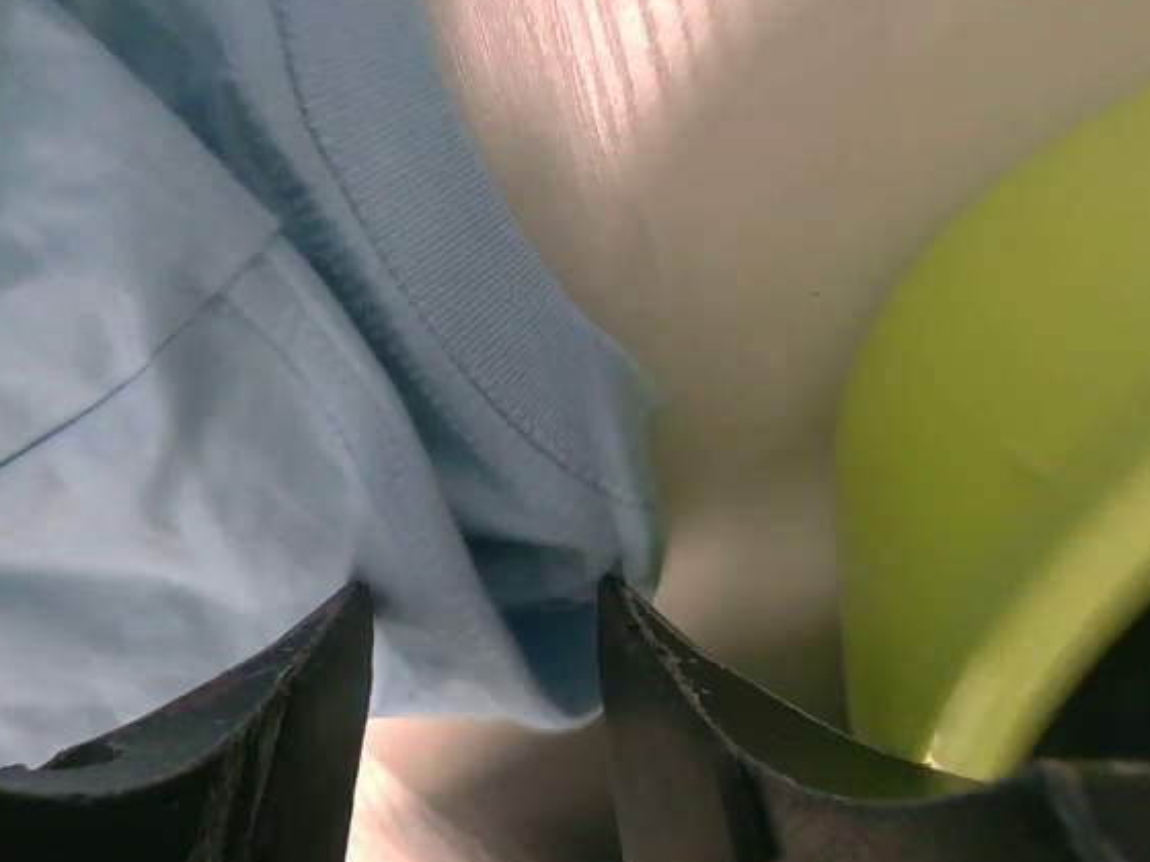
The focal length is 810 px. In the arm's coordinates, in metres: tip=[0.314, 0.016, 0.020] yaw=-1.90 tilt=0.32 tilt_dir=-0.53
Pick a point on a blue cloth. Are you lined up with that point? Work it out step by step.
Blue cloth: at (216, 347)
Where the gripper would land: (487, 598)
Offset right in the picture ~ -0.044 m
Offset up in the picture ~ 0.045 m
Picture right, in the arm's axes = (cos(yaw), sin(yaw)) = (cos(-1.90), sin(-1.90)) = (-0.323, -0.946)
Picture up, in the arm's axes = (-sin(yaw), cos(yaw)) = (0.946, -0.323)
Move = offset right * picture right + offset up * picture up = -0.044 * (-0.323, -0.946) + 0.045 * (0.946, -0.323) = (0.057, 0.027) m
Target = tip + move = (0.314, 0.016) + (0.057, 0.027) = (0.371, 0.043) m
Length of the move = sqrt(0.057**2 + 0.027**2) = 0.063 m
Lined up (within 0.02 m)? 0.063 >= 0.02, so no
